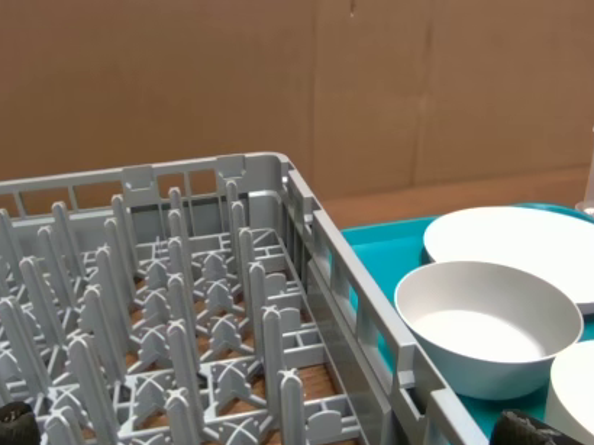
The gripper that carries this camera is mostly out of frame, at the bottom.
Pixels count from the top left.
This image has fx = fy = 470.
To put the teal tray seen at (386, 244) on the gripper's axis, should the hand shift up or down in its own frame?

down

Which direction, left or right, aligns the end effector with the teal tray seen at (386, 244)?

right

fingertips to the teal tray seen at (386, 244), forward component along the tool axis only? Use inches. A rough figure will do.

16

